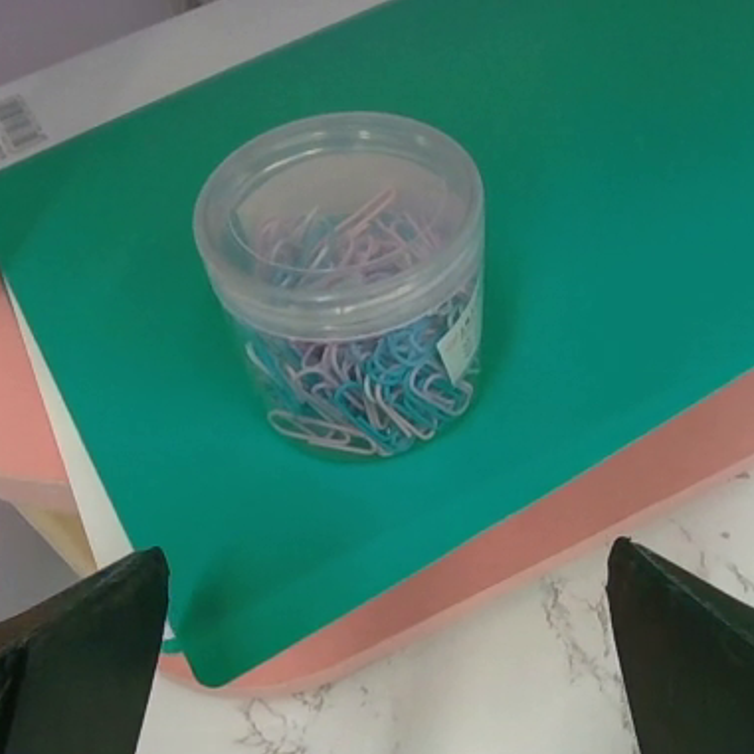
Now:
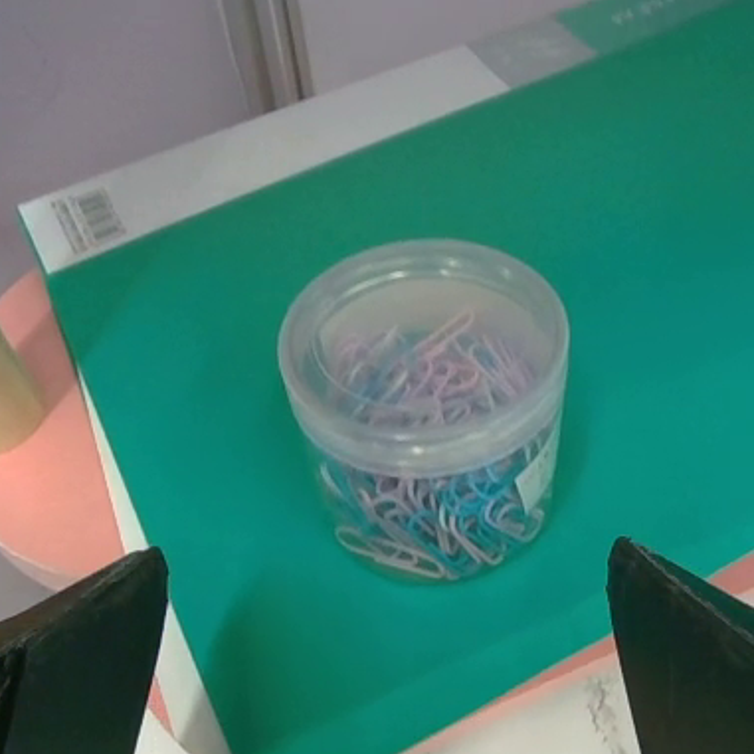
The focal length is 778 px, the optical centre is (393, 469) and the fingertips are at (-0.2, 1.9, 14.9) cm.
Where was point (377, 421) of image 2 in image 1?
[296, 287]
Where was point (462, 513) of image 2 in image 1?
[387, 382]
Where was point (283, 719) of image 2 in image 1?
[224, 596]
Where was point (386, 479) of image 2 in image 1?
[311, 350]
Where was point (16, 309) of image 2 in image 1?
out of view
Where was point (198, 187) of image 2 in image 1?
[122, 89]
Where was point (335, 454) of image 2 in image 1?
[257, 325]
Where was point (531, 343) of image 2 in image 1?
[447, 207]
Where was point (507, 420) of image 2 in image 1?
[426, 275]
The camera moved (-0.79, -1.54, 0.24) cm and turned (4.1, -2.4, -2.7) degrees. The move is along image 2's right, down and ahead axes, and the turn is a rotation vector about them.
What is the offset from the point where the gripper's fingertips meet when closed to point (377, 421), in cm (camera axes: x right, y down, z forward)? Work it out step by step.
Match in image 1: (296, 287)
Lens distortion: small
Corrected for the turn = (296, 287) rotated by (-4.1, 2.4, 2.7) degrees = (337, 342)
Shift in y = 342 - 421 = -79 px
Pixels from centre = 342 - 469 = -127 px
Depth = (focal length · move down - pixels from centre · move ahead) / shift = (778 · (-1.54) - (-127) · 0.24) / (-79) = (-1198.12 - (-30.48)) / (-79) = -1167.64 / (-79) = 14.8 cm
Right of the camera = (x - centre x) · depth / focal length = (377 - 393) · 14.8 / 778 = -0.3 cm
Down from the camera = (y - centre y) · depth / focal length = (421 - 469) · 14.8 / 778 = -0.9 cm
From the fingertips = (right, down, depth) - fingertips = (-0.3, -0.9, 14.8) - (-0.2, 1.9, 14.9) = (-0.1, -2.8, -0.1) cm
Between the fingers? no
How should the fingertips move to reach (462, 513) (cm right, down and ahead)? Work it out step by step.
Match in image 1: (387, 382)
Lens distortion: small
Corrected for the turn = (387, 382) rotated by (-4.1, 2.4, 2.7) degrees = (422, 439)
Shift in y = 439 - 513 = -74 px
Pixels from centre = 439 - 469 = -30 px
Depth = (focal length · move down - pixels from centre · move ahead) / shift = (778 · (-1.54) - (-30) · 0.24) / (-74) = (-1198.12 - (-7.2)) / (-74) = -1190.92 / (-74) = 16.1 cm
Right of the camera = (x - centre x) · depth / focal length = (462 - 393) · 16.1 / 778 = 1.4 cm
Down from the camera = (y - centre y) · depth / focal length = (513 - 469) · 16.1 / 778 = 0.9 cm
From the fingertips = (right, down, depth) - fingertips = (1.4, 0.9, 16.1) - (-0.2, 1.9, 14.9) = (1.6, -1.0, 1.2) cm
Between the fingers? maybe
